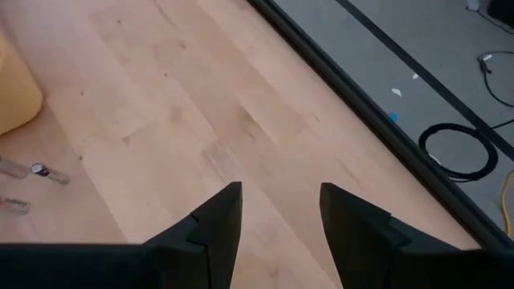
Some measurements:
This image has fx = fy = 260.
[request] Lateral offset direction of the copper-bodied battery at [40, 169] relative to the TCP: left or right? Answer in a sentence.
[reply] For the copper-bodied battery at [40, 169], it's left.
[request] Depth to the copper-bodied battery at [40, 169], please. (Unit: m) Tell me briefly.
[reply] About 0.231 meters.
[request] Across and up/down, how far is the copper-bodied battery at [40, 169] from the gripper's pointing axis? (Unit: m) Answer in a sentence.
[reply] It's 0.207 meters left and 0.045 meters down in the gripper's frame.
